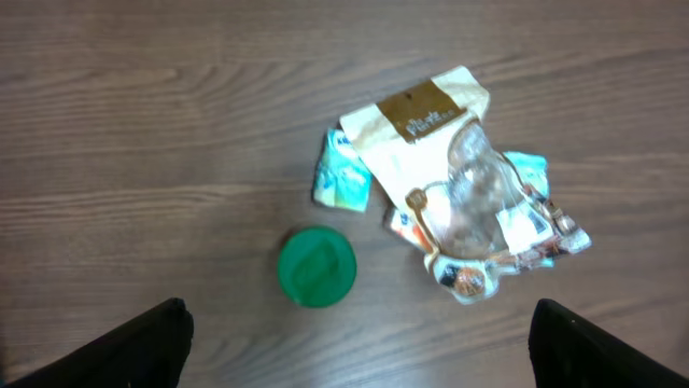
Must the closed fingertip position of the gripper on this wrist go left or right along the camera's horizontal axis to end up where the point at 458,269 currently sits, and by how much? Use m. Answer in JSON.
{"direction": "right", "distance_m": 0.105}

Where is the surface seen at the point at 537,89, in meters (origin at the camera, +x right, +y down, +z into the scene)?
(0.212, -0.116, 0.383)

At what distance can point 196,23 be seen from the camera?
0.357m

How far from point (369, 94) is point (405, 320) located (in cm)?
24.4

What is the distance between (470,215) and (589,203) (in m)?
0.164

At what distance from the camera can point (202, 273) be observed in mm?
357

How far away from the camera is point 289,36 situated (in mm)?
363

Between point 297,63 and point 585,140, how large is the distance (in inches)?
12.91

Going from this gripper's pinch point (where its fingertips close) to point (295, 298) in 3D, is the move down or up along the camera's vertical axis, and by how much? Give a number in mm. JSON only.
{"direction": "down", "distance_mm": 49}

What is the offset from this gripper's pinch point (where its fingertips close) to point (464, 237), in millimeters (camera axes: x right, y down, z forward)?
(113, 7, 235)

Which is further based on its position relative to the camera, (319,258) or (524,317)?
(319,258)

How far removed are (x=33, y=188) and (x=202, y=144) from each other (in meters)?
0.171

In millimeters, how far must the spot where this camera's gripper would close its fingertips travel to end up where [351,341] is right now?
300

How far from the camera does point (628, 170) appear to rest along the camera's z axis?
39.2 cm

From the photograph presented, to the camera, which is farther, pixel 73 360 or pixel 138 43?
pixel 138 43

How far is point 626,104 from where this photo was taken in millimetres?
391

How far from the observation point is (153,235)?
13.92 inches

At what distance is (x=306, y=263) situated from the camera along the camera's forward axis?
11.10 inches

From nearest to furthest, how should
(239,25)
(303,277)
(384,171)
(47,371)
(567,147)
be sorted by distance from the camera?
(47,371)
(303,277)
(384,171)
(239,25)
(567,147)

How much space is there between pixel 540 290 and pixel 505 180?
14.7cm

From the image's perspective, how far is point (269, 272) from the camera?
363mm

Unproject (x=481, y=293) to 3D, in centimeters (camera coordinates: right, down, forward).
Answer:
(12.5, 9.1, 32.0)

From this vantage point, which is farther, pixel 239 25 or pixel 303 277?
pixel 239 25

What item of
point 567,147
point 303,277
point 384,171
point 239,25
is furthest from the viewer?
point 567,147

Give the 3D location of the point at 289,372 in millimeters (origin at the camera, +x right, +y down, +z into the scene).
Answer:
(-59, 186, 365)

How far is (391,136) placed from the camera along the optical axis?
13.17 inches

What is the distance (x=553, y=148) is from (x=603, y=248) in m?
0.127
